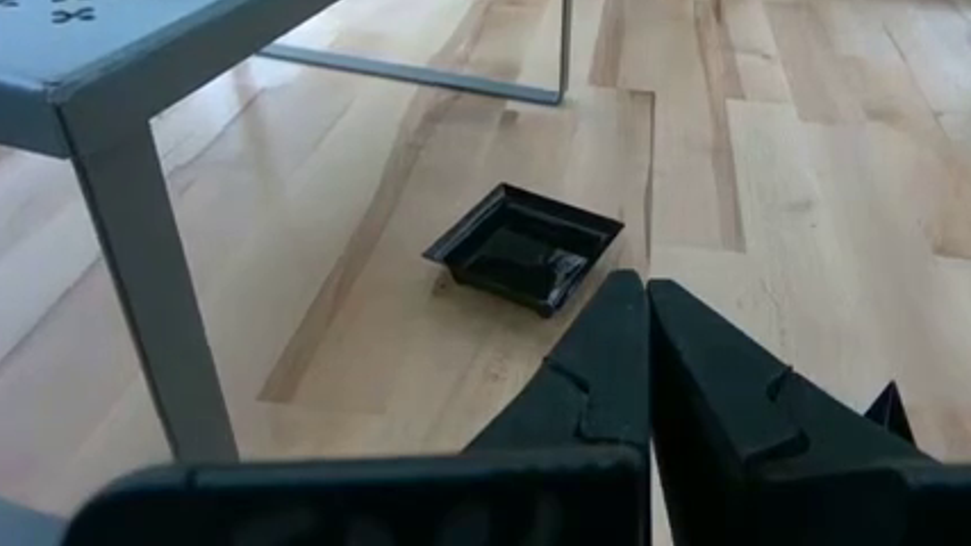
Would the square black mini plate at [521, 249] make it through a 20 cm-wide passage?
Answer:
yes
